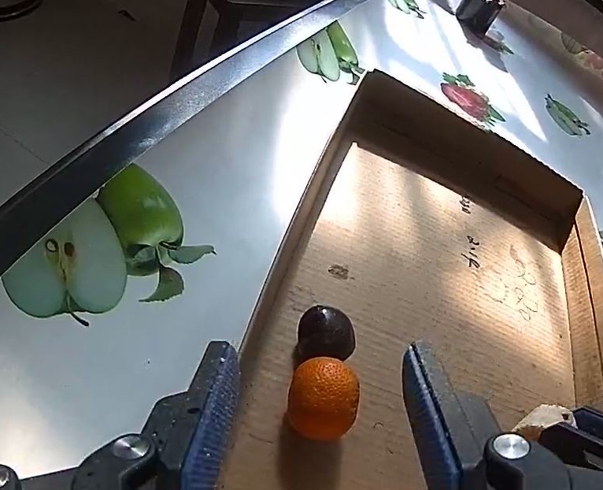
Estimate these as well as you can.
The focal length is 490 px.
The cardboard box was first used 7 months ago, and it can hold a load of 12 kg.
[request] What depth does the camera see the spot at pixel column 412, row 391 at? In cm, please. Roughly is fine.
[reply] 11
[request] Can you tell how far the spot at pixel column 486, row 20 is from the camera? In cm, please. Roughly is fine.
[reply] 61
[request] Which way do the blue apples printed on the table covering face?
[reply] The apples printed on the table covering are green, not blue.
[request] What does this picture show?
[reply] A robot gripper's two fingers reach over a shallow cardboard box holding an orange citrus fruit and a dark round fruit, on a table covered with a fruit-patterned cloth.
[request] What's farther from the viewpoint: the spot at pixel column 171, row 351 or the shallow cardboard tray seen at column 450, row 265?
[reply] shallow cardboard tray seen at column 450, row 265
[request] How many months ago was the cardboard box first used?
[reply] 7 months ago
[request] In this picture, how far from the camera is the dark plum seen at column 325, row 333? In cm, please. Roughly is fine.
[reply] 20
